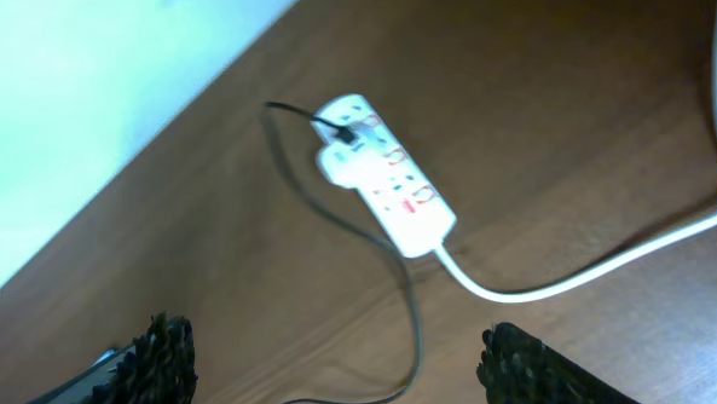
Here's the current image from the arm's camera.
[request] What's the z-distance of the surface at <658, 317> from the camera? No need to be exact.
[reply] 0.35 m.
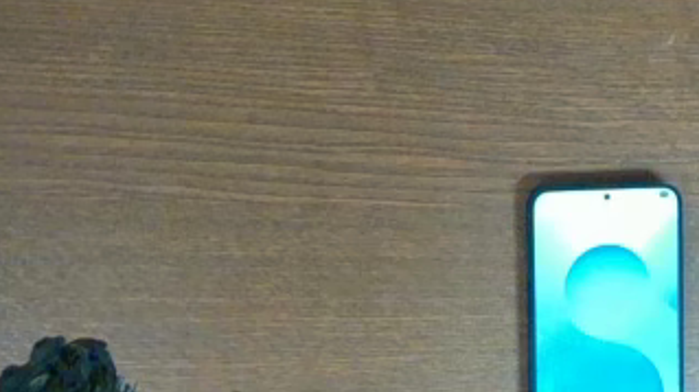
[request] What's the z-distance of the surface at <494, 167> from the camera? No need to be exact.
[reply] 0.33 m.
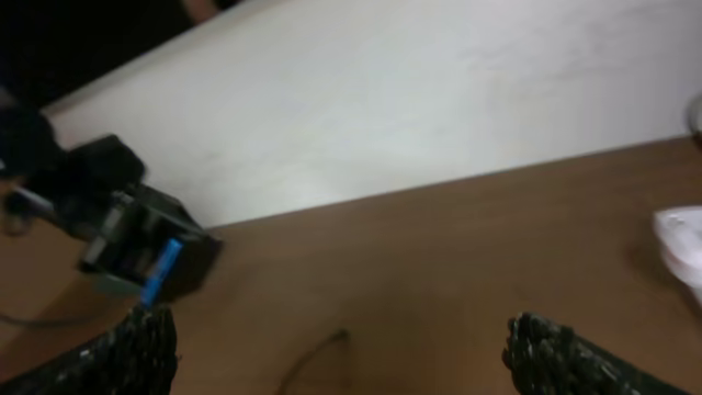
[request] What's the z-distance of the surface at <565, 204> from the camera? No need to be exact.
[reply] 0.48 m.
